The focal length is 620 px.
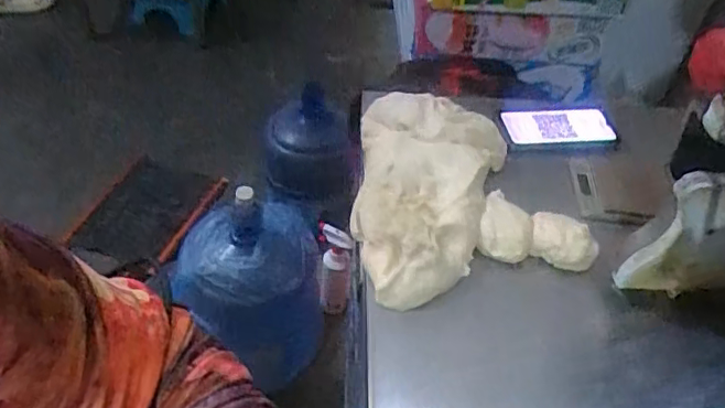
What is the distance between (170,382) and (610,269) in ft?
1.818

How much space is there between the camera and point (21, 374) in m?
0.231

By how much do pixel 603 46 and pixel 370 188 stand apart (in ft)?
2.687

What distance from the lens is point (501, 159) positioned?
0.836 metres

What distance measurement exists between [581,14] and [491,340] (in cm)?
80.3

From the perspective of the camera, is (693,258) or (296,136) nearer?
(693,258)

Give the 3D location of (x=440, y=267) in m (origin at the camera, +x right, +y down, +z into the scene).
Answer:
(0.084, 0.069, 0.677)

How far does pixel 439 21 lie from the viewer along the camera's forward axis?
49.64 inches

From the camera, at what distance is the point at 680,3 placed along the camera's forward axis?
1.596m

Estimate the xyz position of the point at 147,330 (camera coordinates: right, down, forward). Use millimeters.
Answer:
(-105, 62, 305)

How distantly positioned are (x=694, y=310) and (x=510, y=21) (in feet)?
2.230

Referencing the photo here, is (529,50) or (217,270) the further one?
(529,50)

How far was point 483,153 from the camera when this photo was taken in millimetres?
795

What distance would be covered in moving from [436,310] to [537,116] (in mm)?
408

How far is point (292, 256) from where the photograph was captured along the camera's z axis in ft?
3.924

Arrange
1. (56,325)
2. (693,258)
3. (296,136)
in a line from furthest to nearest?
(296,136), (693,258), (56,325)

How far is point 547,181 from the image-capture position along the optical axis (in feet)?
2.860

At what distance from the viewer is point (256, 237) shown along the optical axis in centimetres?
119.9

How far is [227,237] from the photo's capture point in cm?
118.3

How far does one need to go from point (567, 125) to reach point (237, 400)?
2.608 ft

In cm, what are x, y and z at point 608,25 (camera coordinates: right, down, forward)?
(51.4, -37.1, 130.3)

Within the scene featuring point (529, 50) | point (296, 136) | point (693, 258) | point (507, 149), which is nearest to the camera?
point (693, 258)

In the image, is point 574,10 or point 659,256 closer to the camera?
point 659,256
